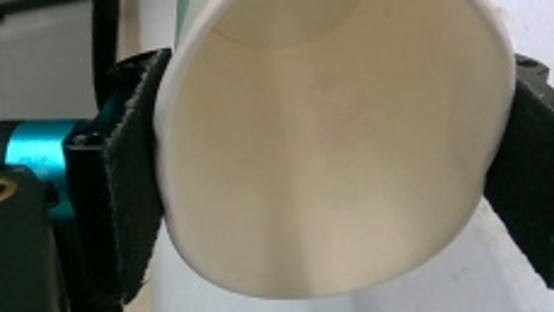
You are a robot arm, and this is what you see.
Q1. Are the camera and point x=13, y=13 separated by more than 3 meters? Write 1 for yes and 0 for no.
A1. 0

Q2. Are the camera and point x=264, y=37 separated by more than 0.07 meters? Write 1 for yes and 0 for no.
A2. 1

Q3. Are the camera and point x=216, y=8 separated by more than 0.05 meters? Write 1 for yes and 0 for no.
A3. 1

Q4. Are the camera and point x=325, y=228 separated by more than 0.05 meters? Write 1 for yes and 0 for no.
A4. 1

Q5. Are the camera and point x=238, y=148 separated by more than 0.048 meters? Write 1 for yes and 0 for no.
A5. 1

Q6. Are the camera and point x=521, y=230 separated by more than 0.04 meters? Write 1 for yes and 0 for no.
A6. 1

